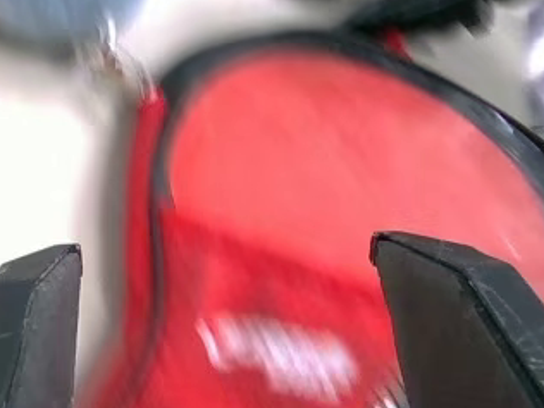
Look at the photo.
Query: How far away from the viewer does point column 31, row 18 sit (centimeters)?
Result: It's 22.6 cm away.
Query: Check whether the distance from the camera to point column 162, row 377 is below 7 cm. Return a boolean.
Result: False
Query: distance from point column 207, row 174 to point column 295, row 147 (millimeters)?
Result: About 45 mm, straight-line.
